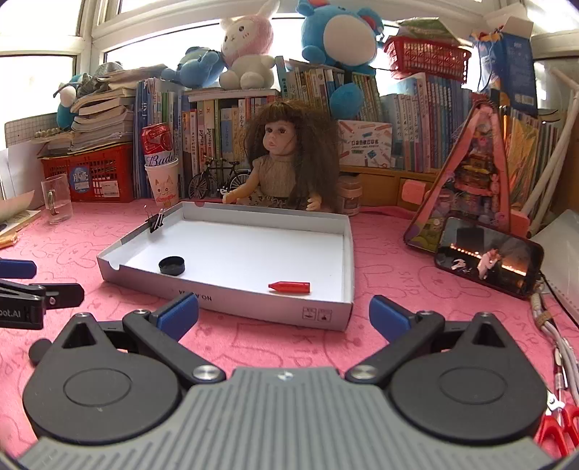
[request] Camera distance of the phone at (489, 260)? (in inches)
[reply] ~11.7 inches
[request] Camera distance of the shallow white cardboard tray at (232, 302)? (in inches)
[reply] ~9.8 inches
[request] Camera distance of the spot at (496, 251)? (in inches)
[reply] ~11.5 inches
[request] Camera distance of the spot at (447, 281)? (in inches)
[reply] ~12.4 inches
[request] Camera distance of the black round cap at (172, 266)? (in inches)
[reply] ~12.6 inches
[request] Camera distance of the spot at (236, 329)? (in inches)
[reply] ~9.5 inches
